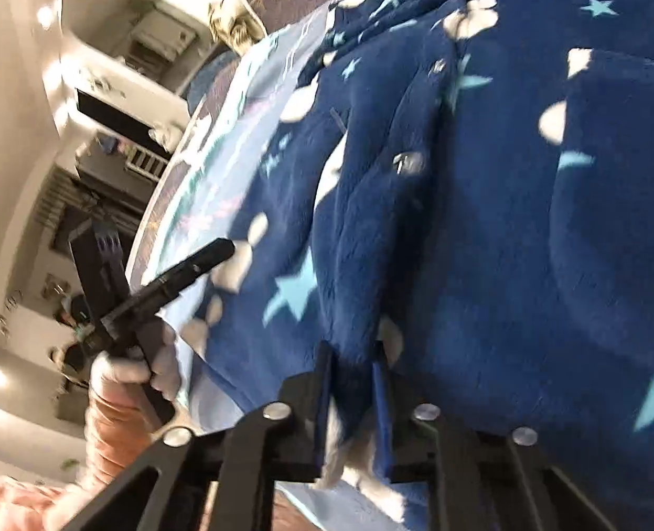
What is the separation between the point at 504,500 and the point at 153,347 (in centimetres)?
29.5

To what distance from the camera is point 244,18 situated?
1134 mm

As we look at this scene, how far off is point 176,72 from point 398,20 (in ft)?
13.342

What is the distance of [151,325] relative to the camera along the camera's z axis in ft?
0.872

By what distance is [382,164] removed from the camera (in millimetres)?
143

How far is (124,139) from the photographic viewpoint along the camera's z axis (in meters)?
3.446

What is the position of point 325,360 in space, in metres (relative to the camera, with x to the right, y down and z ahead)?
(-0.001, 0.032, 0.105)

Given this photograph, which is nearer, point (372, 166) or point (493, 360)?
point (493, 360)

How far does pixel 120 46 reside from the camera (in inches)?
99.43

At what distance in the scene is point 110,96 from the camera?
2773 mm

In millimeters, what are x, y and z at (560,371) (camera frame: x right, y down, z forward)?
(66, 30, 70)

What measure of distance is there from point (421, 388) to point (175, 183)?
2.930ft

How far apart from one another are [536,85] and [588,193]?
0.066 meters

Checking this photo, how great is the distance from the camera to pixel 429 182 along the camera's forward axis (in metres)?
0.129

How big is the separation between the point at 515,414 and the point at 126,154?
4.901 meters

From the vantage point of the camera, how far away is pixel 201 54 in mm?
2986

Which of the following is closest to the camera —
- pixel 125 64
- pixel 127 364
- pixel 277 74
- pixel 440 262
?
pixel 440 262

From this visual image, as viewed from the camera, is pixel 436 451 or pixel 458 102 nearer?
pixel 436 451

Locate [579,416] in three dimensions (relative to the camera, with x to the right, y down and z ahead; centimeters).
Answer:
(6.9, 4.2, 6.1)

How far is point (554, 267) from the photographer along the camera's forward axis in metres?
0.081

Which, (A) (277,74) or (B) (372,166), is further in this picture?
(A) (277,74)

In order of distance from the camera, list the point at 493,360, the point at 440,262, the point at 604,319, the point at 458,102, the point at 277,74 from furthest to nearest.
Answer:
the point at 277,74 → the point at 458,102 → the point at 440,262 → the point at 493,360 → the point at 604,319
